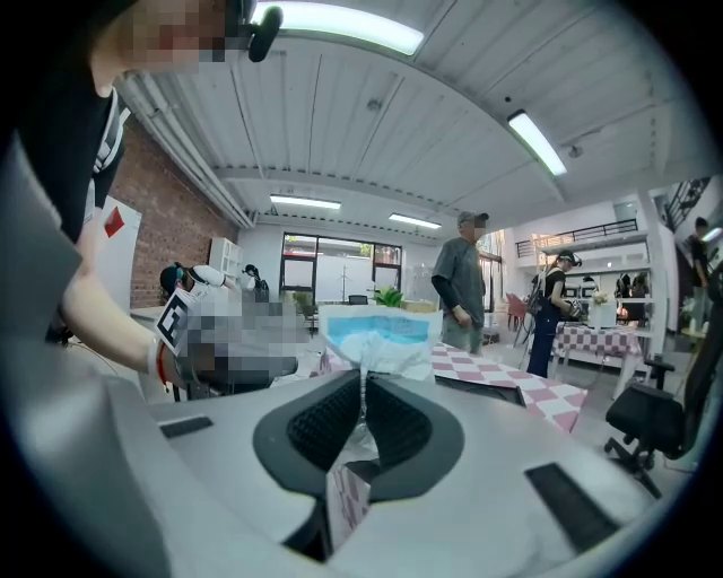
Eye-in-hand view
Relative to the camera, point (324, 238) sits at a depth of 4.43 m.
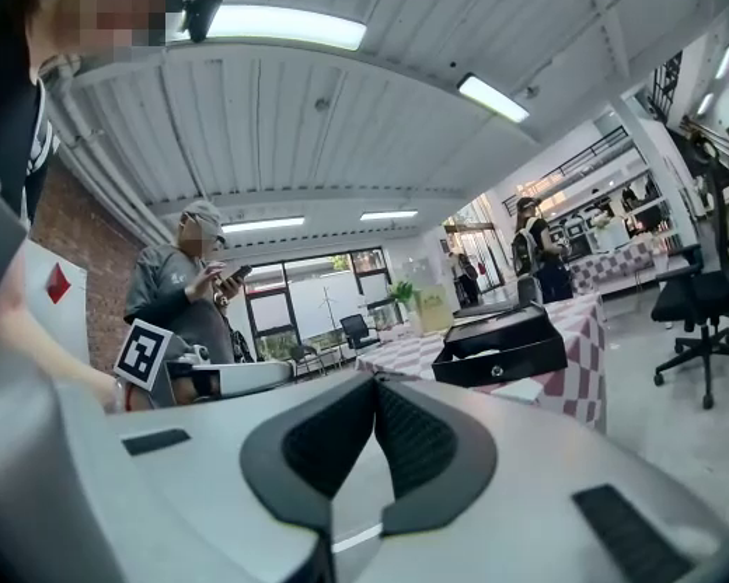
Relative to the camera, the box at (499, 344) sits at a depth of 0.43 m.
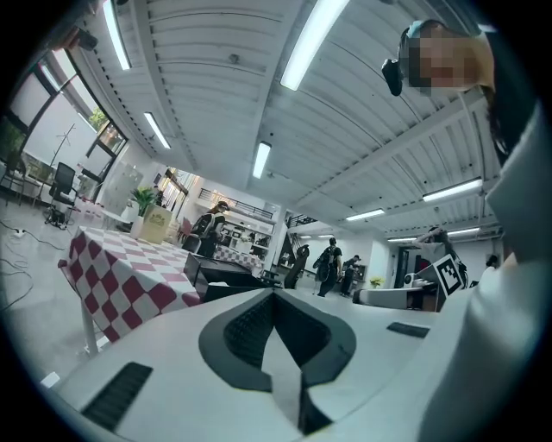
Relative to the camera, the box at (219, 279) sits at a depth of 0.44 m.
